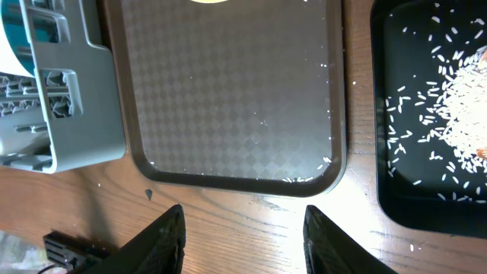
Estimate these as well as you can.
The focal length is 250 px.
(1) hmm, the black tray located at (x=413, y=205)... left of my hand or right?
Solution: right
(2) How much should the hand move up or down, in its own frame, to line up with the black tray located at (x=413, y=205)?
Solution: 2.9 inches down
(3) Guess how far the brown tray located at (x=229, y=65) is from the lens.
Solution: about 11.0 inches
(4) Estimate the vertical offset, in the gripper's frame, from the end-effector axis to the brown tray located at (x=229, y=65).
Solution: 1.1 inches up
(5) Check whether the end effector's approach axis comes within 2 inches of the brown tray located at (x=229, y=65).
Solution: yes
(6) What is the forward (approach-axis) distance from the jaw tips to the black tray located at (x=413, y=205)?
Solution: about 3.9 inches
